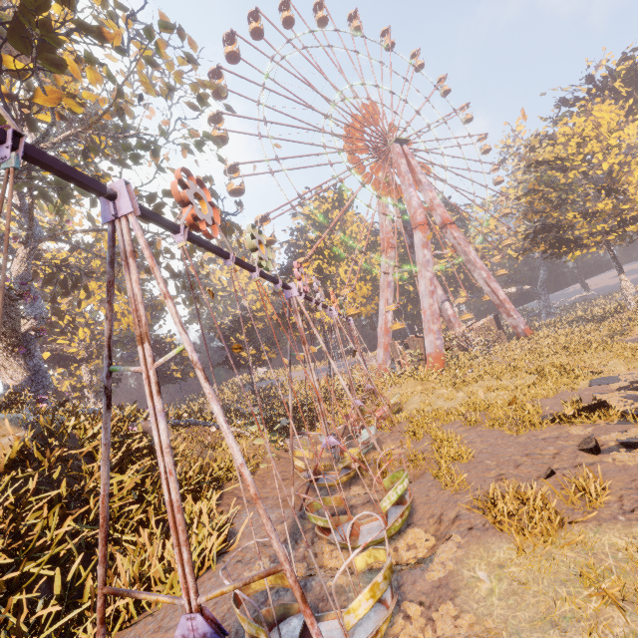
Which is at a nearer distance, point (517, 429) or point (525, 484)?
point (525, 484)

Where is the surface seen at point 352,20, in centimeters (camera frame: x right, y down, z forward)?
(470, -4200, 4488)

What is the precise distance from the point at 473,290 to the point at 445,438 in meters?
61.0

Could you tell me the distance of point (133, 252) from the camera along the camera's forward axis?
3492 millimetres

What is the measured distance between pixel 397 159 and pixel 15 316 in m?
37.7

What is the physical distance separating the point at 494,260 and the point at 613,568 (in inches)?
1878

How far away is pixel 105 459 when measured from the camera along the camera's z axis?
334cm

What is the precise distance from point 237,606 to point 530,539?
4559 mm

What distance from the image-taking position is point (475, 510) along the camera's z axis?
647 centimetres

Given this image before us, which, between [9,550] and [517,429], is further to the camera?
[517,429]

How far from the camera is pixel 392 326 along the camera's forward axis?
3381cm

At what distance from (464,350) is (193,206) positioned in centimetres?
3505

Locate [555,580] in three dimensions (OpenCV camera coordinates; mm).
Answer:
(3322, 3672, 4477)

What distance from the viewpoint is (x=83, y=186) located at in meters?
3.21

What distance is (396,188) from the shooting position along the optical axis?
1609 inches

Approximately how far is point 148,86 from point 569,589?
20.1 m

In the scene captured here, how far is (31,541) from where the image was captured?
22.8 ft

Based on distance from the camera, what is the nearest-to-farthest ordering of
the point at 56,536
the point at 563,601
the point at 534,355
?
the point at 563,601
the point at 56,536
the point at 534,355

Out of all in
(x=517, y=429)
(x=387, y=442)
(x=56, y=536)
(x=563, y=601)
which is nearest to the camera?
(x=563, y=601)

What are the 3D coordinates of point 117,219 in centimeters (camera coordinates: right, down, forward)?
(-224, -110, 355)

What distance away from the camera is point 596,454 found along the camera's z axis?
752cm

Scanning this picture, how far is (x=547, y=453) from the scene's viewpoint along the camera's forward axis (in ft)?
27.3

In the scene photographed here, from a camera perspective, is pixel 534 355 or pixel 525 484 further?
pixel 534 355
